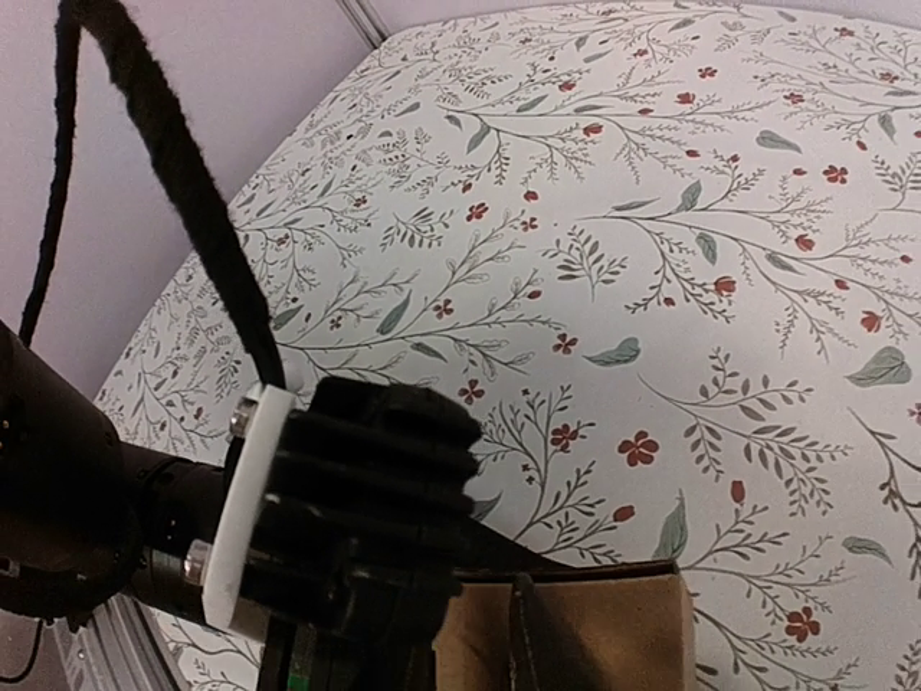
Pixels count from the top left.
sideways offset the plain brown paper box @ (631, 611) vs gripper 0.033m right
